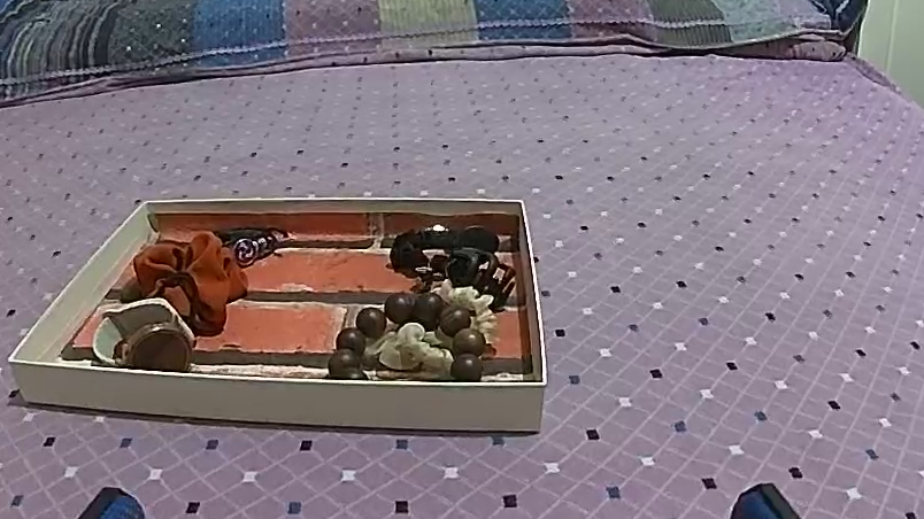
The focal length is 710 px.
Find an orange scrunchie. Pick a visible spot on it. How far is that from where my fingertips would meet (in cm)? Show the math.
Where the fingertips would meet: at (435, 491), depth ≈ 12.9 cm
Orange scrunchie: at (198, 272), depth ≈ 47.0 cm
Forward = object depth - fingertip depth = 47.0 - 12.9 = 34.1 cm
Right of the fingertips ≈ -16.0 cm
Down from the fingertips ≈ -5.2 cm
Straight-line distance = √(forward² + right² + down²) = √(34.1² + (-16.0)² + (-5.2)²) = 38.0 cm
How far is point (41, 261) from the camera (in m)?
0.586
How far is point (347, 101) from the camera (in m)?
0.970
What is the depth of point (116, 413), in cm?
40.5
